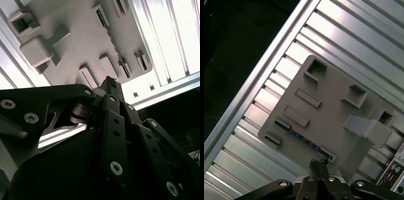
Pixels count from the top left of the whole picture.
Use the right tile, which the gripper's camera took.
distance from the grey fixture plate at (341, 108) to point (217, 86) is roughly 107 centimetres
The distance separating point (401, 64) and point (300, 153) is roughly 29 centimetres.
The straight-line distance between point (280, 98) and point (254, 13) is 107 centimetres.
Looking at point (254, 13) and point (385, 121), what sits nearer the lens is point (385, 121).
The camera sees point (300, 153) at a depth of 35 centimetres.
